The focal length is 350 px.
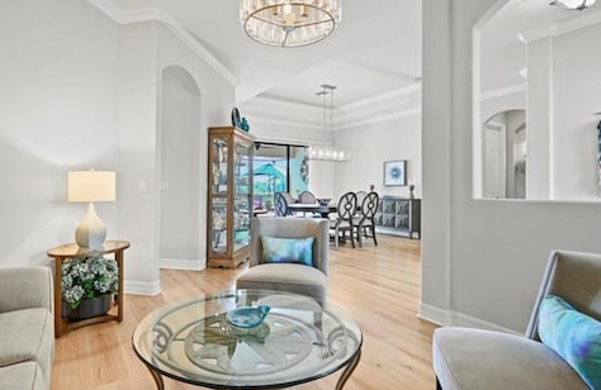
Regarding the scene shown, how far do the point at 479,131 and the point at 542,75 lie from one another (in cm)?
215

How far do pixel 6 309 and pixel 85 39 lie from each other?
2466 millimetres

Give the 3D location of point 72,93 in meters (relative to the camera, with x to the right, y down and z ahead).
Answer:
(-2.01, -0.90, 2.89)

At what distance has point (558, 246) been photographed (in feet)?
7.85

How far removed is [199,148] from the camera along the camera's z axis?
4.50 metres

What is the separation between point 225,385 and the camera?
48.5 inches

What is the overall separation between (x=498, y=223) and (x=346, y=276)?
2075 millimetres

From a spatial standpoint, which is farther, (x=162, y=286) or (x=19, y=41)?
(x=162, y=286)

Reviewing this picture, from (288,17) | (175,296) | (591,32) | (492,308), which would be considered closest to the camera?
(288,17)

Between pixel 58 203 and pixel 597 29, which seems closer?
pixel 58 203

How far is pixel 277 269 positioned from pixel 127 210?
70.4 inches

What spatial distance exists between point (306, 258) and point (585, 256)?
183cm

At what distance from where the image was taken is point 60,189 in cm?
277

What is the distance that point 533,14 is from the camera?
4035 mm

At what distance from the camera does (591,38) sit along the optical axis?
13.2 feet

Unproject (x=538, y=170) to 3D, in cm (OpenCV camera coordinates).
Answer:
(269, -28, 438)

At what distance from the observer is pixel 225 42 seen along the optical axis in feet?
13.9

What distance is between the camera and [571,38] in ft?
13.6

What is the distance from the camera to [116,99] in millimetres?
3422

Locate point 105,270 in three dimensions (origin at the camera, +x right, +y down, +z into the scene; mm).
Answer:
(-1636, 632, 2769)

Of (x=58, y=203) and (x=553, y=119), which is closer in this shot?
(x=58, y=203)

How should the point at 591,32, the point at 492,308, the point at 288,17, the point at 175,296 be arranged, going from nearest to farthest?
the point at 288,17, the point at 492,308, the point at 175,296, the point at 591,32

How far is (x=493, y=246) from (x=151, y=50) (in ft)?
11.5
